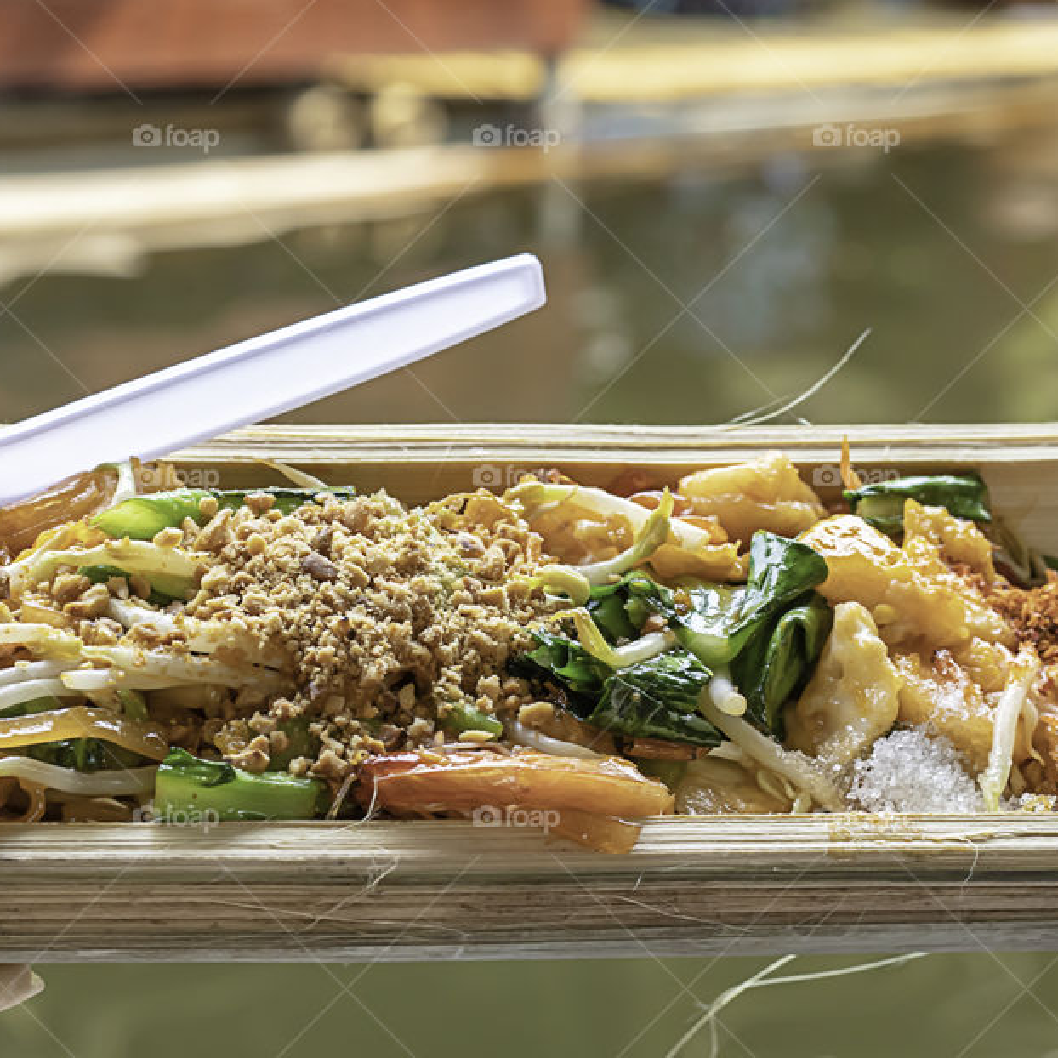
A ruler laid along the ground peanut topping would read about two inches.
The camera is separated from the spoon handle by eleven inches.
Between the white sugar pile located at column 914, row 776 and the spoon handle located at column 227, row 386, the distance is four inches.
